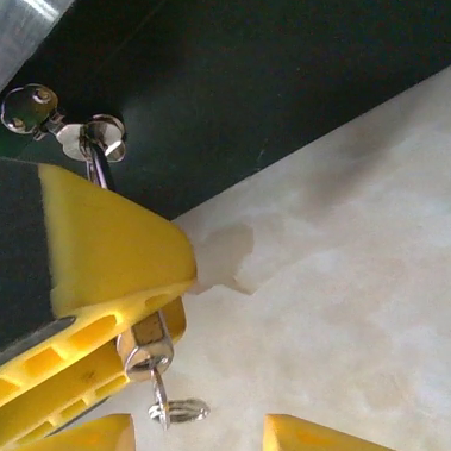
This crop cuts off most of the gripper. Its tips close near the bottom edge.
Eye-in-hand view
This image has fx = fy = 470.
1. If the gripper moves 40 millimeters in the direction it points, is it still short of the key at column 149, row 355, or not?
no
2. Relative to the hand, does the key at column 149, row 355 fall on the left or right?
left
